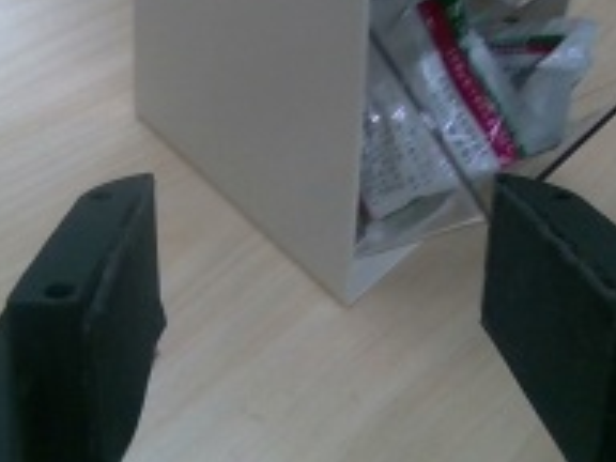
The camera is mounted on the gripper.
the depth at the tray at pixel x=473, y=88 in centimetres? 21.7 centimeters.
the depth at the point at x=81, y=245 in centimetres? 8.0 centimeters.
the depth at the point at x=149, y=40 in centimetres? 26.1 centimeters.
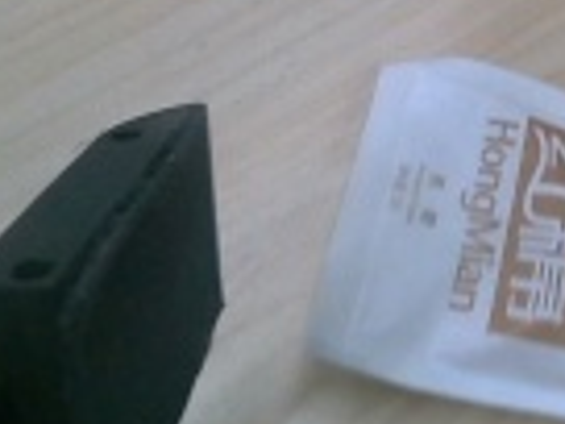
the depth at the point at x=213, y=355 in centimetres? 15.9 centimeters.
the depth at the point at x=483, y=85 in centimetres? 17.0 centimeters.
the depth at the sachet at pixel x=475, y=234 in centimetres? 15.9 centimeters.
